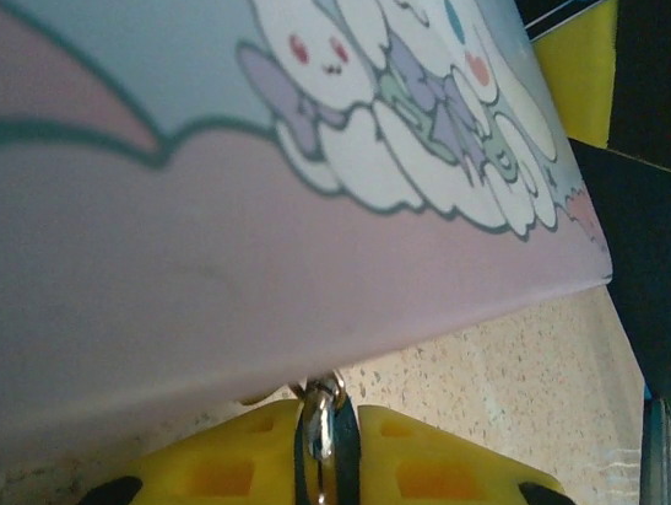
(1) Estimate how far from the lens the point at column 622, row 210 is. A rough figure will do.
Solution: approximately 0.57 m
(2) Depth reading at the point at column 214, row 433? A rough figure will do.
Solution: approximately 0.08 m
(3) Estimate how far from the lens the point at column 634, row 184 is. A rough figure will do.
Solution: approximately 0.56 m
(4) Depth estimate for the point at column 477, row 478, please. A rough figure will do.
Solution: approximately 0.06 m
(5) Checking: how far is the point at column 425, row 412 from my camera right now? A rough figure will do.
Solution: approximately 0.17 m
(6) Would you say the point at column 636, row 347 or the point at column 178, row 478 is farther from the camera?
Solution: the point at column 636, row 347
